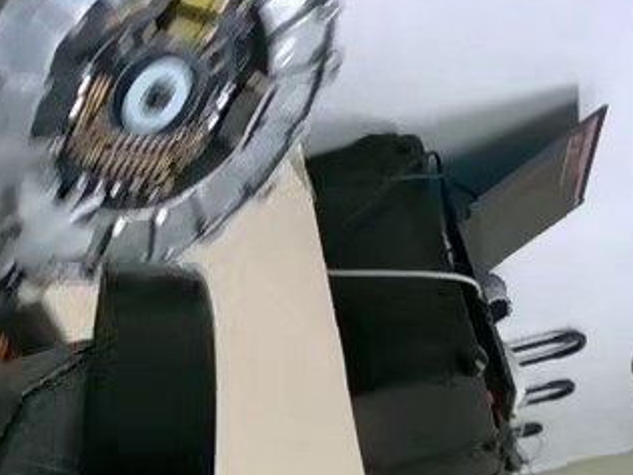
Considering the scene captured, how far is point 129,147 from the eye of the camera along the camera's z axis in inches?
6.60

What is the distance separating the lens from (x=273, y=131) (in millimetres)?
193

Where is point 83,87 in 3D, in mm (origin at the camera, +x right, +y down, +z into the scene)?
(-44, -28, 149)

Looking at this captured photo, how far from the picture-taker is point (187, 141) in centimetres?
17.9

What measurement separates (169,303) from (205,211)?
9.4cm

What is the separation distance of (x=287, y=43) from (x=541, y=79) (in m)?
0.82

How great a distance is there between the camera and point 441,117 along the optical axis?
0.97m

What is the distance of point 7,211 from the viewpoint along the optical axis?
0.487ft

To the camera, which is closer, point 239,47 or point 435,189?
point 239,47

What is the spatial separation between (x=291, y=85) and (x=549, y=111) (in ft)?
2.86

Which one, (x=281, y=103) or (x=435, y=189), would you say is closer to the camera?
(x=281, y=103)

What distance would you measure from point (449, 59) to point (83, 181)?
2.551ft

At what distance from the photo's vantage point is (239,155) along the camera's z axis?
0.630 ft

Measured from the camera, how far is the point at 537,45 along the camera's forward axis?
35.12 inches

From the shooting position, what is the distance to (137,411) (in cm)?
9.0

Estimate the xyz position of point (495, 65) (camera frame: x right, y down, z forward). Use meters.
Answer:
(0.203, -0.194, 0.909)

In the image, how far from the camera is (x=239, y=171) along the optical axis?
0.640 feet

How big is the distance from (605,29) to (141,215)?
82.8 cm

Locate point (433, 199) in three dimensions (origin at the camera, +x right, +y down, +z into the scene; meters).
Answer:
(0.142, -0.045, 0.964)

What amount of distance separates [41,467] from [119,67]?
96 millimetres
